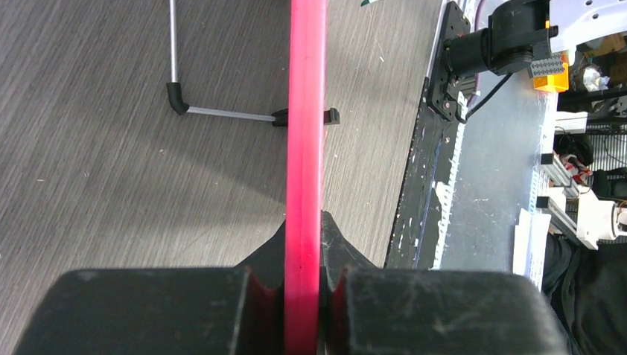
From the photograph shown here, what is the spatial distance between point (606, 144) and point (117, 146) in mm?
4448

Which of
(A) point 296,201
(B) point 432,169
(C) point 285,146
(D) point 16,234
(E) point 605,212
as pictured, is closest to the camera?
(A) point 296,201

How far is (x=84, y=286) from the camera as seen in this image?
0.033 metres

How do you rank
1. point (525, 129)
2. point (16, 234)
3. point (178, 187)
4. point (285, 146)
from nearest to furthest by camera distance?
point (16, 234) → point (178, 187) → point (285, 146) → point (525, 129)

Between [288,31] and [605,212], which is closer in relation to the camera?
[288,31]

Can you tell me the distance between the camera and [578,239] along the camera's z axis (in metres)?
0.944

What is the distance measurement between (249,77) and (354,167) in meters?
0.164

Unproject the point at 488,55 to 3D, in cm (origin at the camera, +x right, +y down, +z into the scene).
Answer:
(25.4, -17.7, 46.3)

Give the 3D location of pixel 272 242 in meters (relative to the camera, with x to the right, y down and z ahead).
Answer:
(-0.013, 0.021, 0.102)

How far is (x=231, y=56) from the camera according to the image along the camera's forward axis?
0.296 m

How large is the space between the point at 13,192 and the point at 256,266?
8.41 inches

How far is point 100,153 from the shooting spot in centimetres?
23.1

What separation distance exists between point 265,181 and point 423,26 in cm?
37.1

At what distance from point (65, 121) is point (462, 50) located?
20.14 inches

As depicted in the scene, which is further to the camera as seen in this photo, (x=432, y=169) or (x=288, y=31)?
(x=432, y=169)

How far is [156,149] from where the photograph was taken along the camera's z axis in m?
0.255

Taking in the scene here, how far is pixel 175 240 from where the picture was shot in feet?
0.860

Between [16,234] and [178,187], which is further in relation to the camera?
[178,187]

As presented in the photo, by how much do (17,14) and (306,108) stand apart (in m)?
0.254

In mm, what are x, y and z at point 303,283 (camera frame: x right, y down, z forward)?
(-2, 20, 60)

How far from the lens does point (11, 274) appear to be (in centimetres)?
20.0

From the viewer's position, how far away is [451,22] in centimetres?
53.6

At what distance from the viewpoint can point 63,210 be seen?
0.713ft
